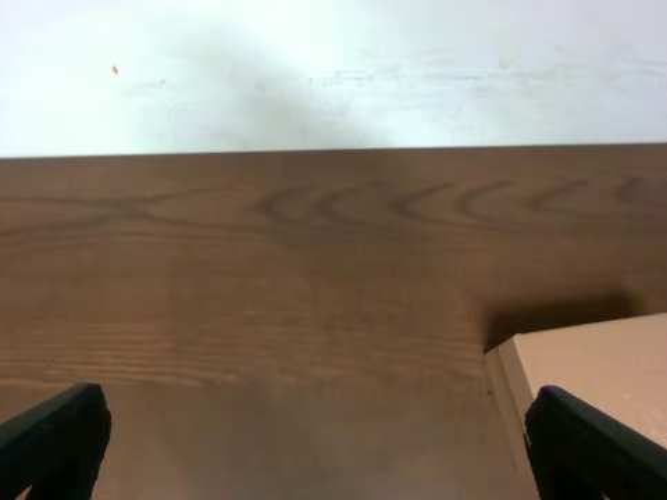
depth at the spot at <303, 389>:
555 millimeters
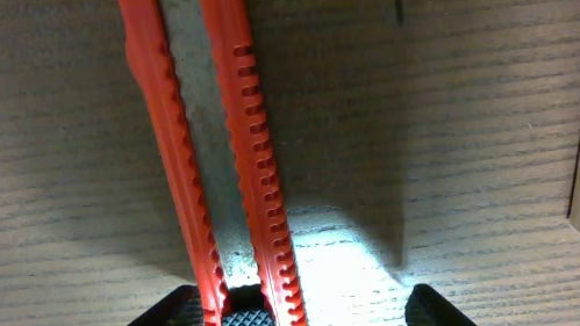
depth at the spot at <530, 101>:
89 millimeters
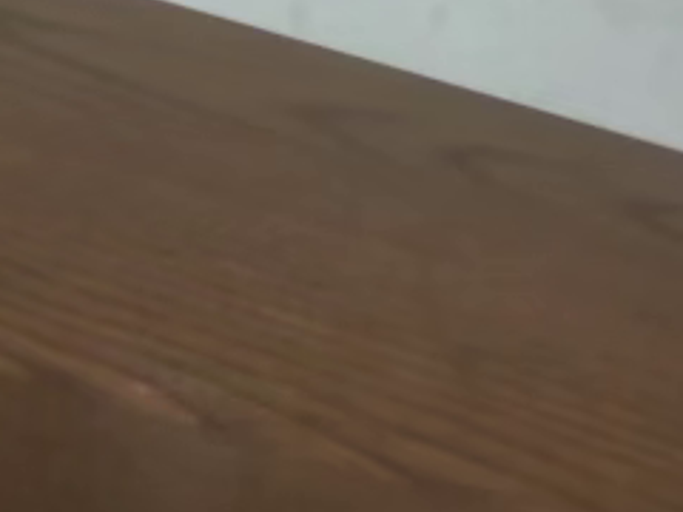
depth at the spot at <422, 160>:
528 millimeters
